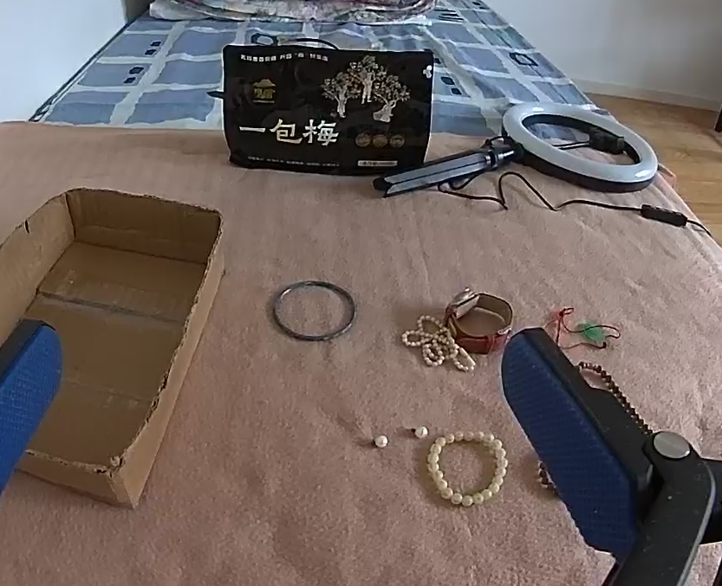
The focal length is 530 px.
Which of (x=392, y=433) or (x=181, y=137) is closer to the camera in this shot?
(x=392, y=433)

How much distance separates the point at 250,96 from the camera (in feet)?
1.823

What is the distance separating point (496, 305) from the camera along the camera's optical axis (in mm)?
475

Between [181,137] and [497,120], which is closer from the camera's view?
[181,137]

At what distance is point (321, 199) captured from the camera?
583 millimetres

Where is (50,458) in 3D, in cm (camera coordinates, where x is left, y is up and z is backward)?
(16.5, -10.2, -25.4)

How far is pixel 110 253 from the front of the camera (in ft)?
1.527

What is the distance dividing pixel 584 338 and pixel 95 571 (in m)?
0.428

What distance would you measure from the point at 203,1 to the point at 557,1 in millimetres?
1239

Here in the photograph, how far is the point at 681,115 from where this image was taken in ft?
5.913

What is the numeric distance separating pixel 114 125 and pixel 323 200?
0.350m

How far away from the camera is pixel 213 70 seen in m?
0.856

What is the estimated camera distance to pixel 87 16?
846 millimetres

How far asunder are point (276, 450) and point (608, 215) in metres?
0.493

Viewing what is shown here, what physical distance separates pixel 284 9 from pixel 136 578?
1.180 m

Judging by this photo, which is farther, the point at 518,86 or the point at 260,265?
the point at 518,86

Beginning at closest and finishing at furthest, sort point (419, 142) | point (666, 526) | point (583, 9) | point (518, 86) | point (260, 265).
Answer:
point (666, 526), point (260, 265), point (419, 142), point (518, 86), point (583, 9)

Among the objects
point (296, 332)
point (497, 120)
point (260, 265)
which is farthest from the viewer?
point (497, 120)

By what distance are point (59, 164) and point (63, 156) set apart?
0.063 ft

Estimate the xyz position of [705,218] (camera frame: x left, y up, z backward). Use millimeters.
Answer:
(-983, 146, -1277)

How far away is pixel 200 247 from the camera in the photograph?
18.31 inches

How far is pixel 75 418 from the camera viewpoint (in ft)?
1.109

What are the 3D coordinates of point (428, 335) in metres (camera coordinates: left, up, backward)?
(-0.057, -0.037, -0.451)
